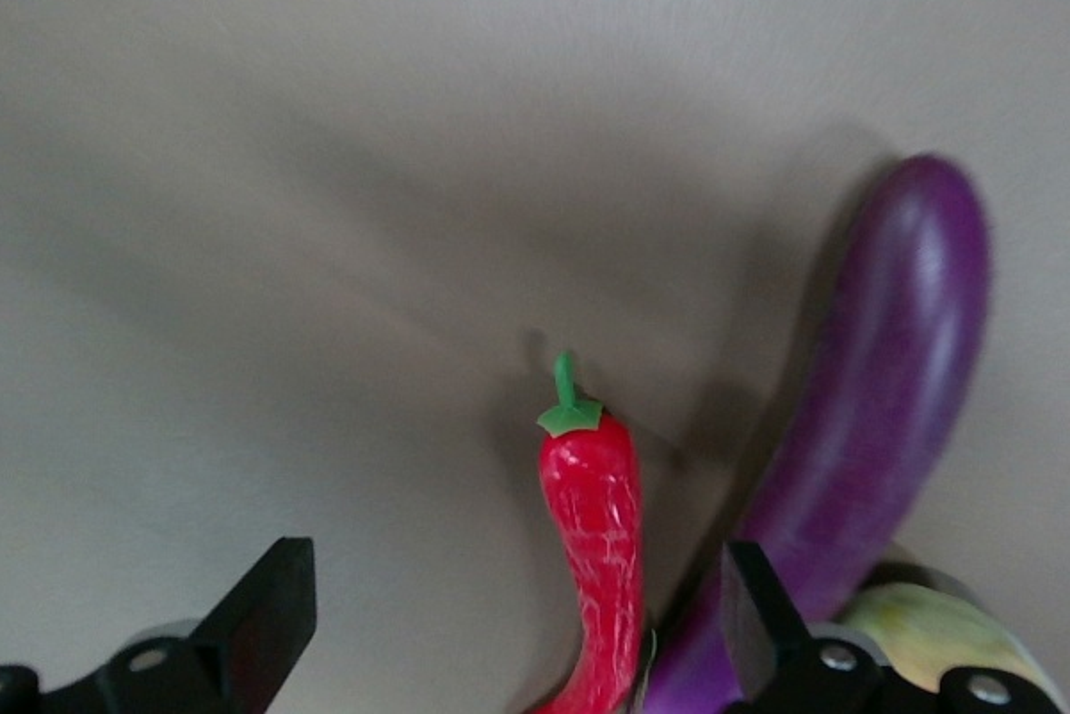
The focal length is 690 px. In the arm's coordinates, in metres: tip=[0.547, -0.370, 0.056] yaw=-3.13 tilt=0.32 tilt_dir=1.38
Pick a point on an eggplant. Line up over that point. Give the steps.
Eggplant: at (901, 330)
Where the gripper would land: (541, 427)
Offset right in the picture ≈ 0.093 m
Offset up in the picture ≈ 0.046 m
Picture right, in the arm's axes = (cos(yaw), sin(yaw)) = (cos(-3.13), sin(-3.13)) = (-1.000, -0.012)
Picture up, in the arm's axes = (-sin(yaw), cos(yaw)) = (0.012, -1.000)
Move = offset right × picture right + offset up × picture up = 0.093 × (-1.000, -0.012) + 0.046 × (0.012, -1.000) = (-0.092, -0.047) m
New position = tip + move = (0.547, -0.370) + (-0.092, -0.047) = (0.455, -0.417) m
Distance to move = √((-0.092)² + (-0.047)²) = 0.103 m
Lined up already (within 0.02 m)? 0.103 ≥ 0.02, so no
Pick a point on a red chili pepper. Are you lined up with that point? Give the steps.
Red chili pepper: at (588, 463)
Where the gripper would land: (541, 427)
Offset right in the picture ≈ 0.015 m
Offset up in the picture ≈ -0.006 m
Picture right, in the arm's axes = (cos(yaw), sin(yaw)) = (cos(-3.13), sin(-3.13)) = (-1.000, -0.012)
Picture up, in the arm's axes = (-sin(yaw), cos(yaw)) = (0.012, -1.000)
Move = offset right × picture right + offset up × picture up = 0.015 × (-1.000, -0.012) + (-0.006) × (0.012, -1.000) = (-0.015, 0.006) m
New position = tip + move = (0.547, -0.370) + (-0.015, 0.006) = (0.532, -0.364) m
Distance to move = √((-0.015)² + 0.006²) = 0.016 m
Lined up (within 0.02 m)? 0.016 < 0.02, so yes
